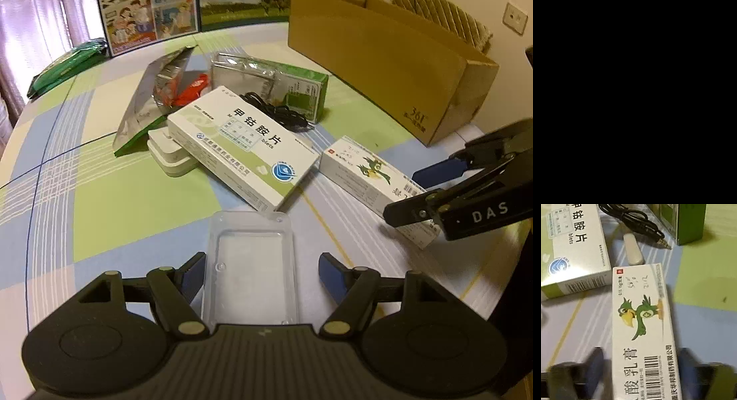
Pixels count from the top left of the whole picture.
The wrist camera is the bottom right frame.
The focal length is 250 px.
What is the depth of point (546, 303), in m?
0.21
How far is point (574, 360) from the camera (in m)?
0.17
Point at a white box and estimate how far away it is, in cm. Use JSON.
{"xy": [565, 243], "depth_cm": 20.5}
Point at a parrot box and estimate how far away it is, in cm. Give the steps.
Position in the image: (644, 340)
Edges: (612, 344), (674, 342)
Size in pixels = √((674 - 612)² + (344 - 342)²) = 62 px
True size ≈ 3.5 cm
Depth = focal length × true size / size in pixels = 250 × 3.5 / 62 = 14.1 cm
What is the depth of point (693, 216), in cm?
22.0
